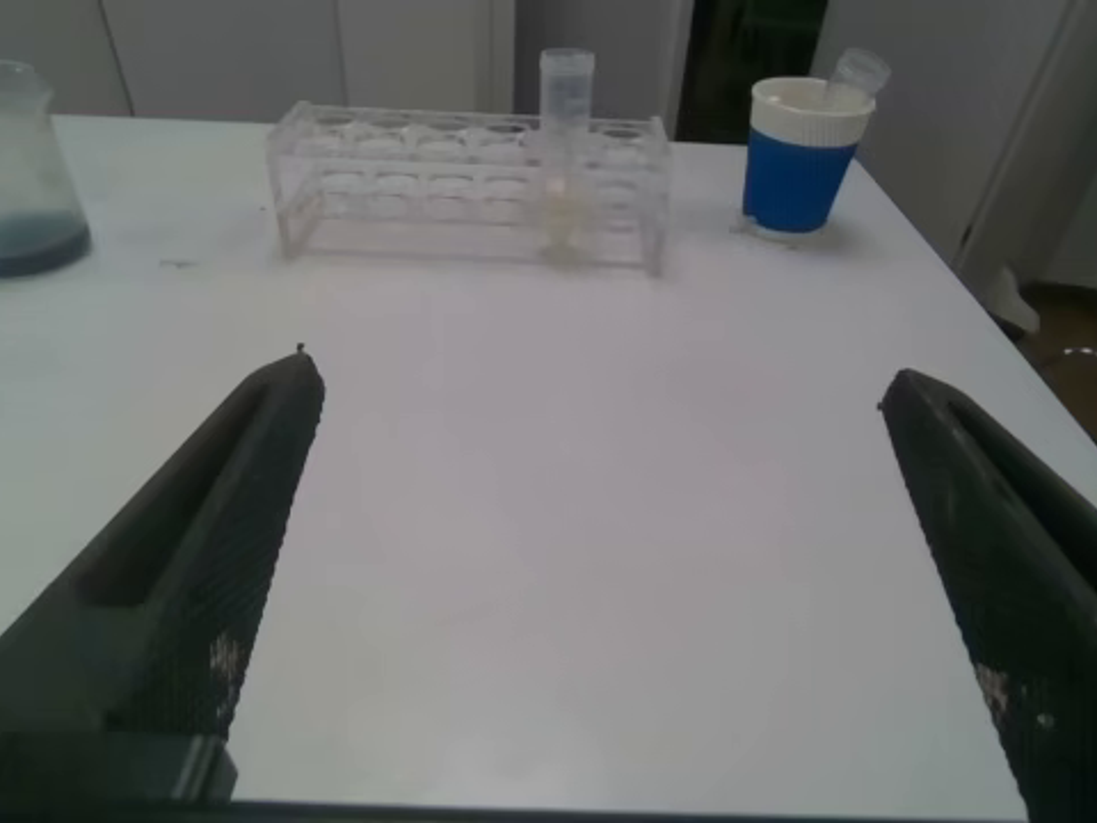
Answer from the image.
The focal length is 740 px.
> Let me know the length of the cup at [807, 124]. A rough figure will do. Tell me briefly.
Maybe 10 cm.
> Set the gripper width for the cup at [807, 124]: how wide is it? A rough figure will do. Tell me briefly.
Maybe 6 cm.
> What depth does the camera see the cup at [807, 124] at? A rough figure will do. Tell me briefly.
Maybe 45 cm.
